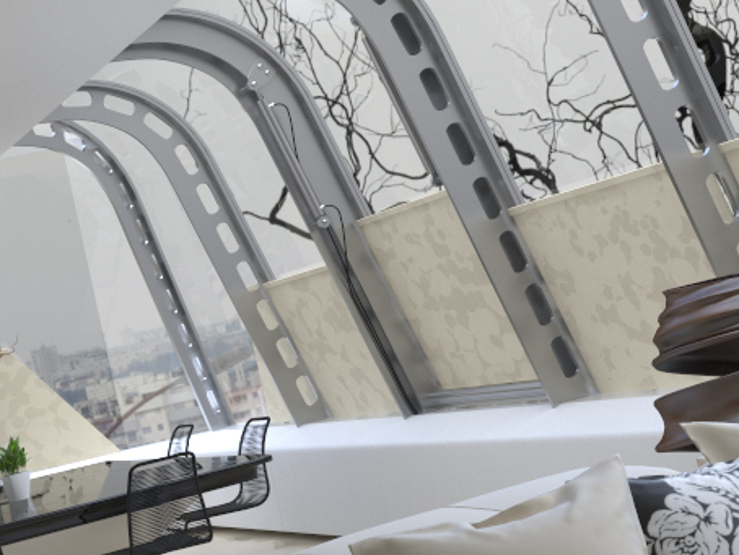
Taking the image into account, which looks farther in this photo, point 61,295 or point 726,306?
point 61,295

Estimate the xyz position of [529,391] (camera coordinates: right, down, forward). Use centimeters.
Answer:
(84, 60, 759)

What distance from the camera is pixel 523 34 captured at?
6554mm

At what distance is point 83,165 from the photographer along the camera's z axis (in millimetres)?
10660

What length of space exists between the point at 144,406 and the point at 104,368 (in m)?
0.45

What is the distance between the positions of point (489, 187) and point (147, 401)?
5127 millimetres

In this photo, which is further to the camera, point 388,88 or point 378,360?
point 378,360

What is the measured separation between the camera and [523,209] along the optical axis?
702 cm

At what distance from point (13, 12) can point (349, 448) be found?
145 inches

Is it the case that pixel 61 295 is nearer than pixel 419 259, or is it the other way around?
pixel 419 259

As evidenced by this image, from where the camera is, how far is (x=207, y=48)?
8.15 metres

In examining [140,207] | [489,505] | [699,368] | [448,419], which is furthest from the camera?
[140,207]

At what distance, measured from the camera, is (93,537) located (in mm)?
7480

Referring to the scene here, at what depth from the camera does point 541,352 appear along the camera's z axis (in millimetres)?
7174

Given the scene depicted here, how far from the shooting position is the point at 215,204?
10.0 meters

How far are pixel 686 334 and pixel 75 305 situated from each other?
285 inches

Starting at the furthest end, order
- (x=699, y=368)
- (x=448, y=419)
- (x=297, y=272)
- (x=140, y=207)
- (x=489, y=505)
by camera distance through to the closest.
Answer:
1. (x=140, y=207)
2. (x=297, y=272)
3. (x=448, y=419)
4. (x=699, y=368)
5. (x=489, y=505)

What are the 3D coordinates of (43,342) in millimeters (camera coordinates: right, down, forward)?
(-2547, 509, 11219)

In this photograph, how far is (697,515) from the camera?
116 inches

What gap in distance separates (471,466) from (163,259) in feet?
14.8

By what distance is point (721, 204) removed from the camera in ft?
19.5

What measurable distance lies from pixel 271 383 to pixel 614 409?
14.2ft

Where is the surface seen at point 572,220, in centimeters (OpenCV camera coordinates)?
(95, -26, 678)
